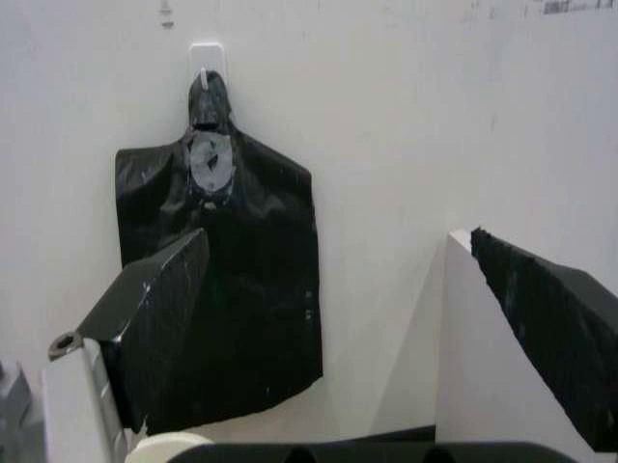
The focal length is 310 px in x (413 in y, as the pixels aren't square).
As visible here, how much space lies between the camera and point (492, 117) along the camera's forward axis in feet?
1.490

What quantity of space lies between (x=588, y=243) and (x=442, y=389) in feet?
0.968

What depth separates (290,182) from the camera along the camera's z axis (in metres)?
0.433

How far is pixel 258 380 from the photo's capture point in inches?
19.39

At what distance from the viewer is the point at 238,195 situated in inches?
16.63

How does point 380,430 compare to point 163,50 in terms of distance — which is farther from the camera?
point 380,430

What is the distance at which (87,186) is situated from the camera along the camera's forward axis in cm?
45.0

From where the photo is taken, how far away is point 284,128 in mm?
444

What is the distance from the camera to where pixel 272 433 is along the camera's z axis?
0.548 metres

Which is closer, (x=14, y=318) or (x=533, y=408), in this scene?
(x=533, y=408)

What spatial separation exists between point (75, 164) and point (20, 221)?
11.1 centimetres

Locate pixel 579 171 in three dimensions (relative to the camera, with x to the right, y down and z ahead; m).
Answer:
(0.423, -0.072, 0.478)

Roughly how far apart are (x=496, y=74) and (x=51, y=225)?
0.670 metres

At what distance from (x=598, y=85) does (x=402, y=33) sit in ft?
0.985

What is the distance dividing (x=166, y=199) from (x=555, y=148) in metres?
0.574

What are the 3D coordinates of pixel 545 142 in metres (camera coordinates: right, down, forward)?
(0.360, -0.103, 0.466)

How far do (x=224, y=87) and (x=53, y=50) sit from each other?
8.99 inches

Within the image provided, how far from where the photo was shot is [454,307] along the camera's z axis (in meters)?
0.487

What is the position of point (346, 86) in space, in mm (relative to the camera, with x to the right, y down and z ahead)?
(56, -154, 436)

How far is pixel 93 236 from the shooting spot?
1.531ft

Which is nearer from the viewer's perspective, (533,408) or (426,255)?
(533,408)
